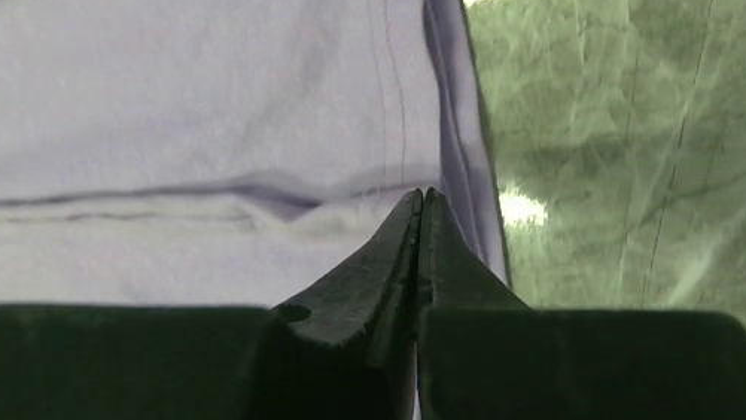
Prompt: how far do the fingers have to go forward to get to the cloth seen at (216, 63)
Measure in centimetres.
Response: around 6.5 centimetres

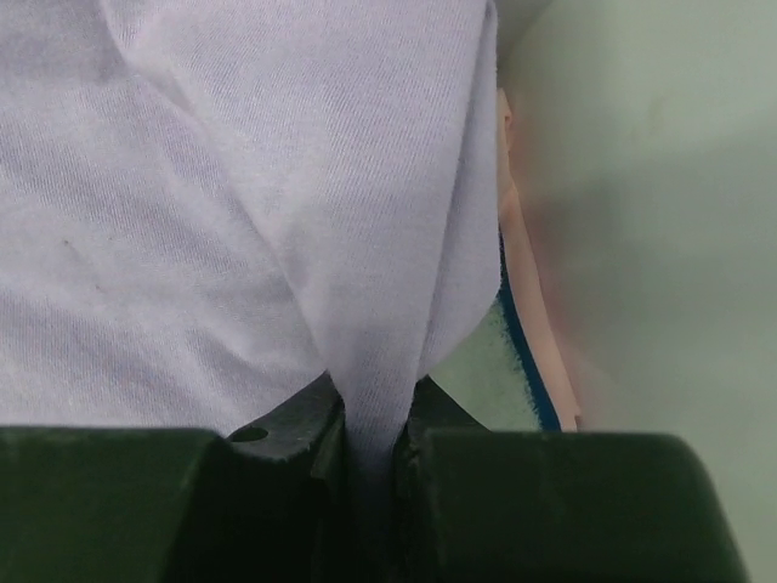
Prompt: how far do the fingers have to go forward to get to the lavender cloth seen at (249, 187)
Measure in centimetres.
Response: around 2.6 centimetres

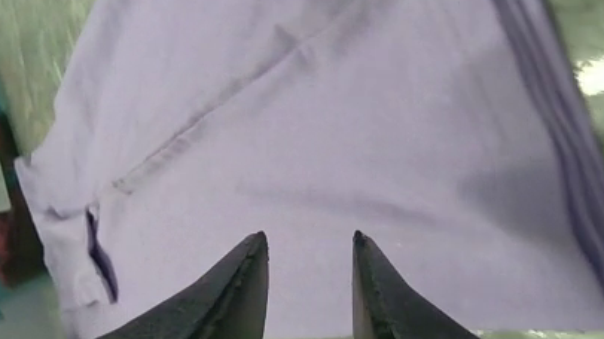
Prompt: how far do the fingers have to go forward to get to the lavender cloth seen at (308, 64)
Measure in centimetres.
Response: around 9.2 centimetres

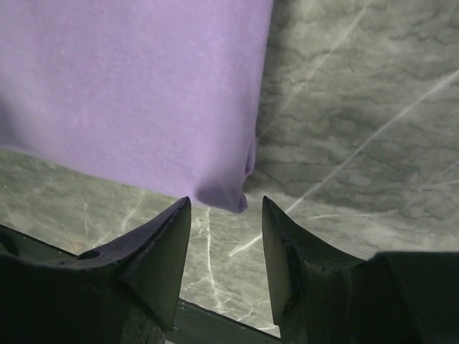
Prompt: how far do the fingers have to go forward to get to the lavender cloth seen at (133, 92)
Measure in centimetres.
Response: around 3.9 centimetres

